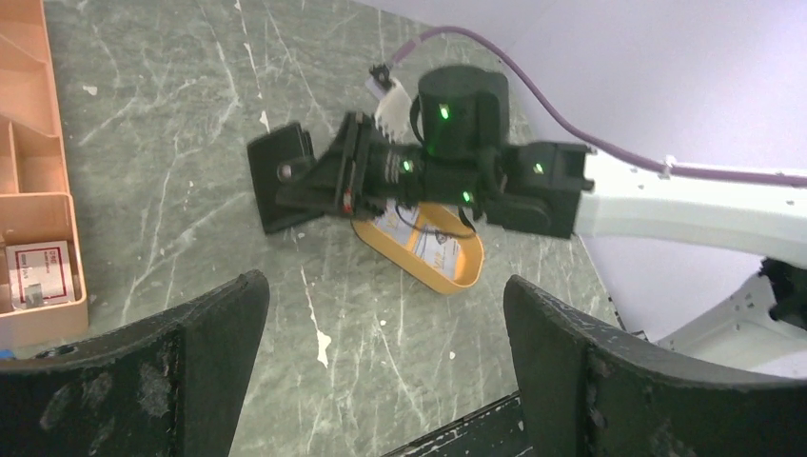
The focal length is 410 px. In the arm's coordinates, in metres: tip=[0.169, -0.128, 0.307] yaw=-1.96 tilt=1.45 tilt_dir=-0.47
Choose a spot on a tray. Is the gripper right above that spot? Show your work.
Tray: pixel (37, 211)
Going straight down, the gripper lands at: (206, 393)
Error right in the picture: about -0.155 m
Error up in the picture: about 0.102 m
Picture right, in the arm's axes = (cos(yaw), sin(yaw)) = (cos(-1.96), sin(-1.96)) = (-0.379, -0.925)
Picture up, in the arm's axes = (-sin(yaw), cos(yaw)) = (0.925, -0.379)
Move = error right * picture right + error up * picture up = -0.155 * (-0.379, -0.925) + 0.102 * (0.925, -0.379) = (0.153, 0.105) m
Goal = tip + move = (0.169, -0.128) + (0.153, 0.105) = (0.322, -0.023) m
Length of the move = sqrt(0.153^2 + 0.105^2) = 0.186 m
Lined up (within 0.02 m)? 0.186 >= 0.02, so no
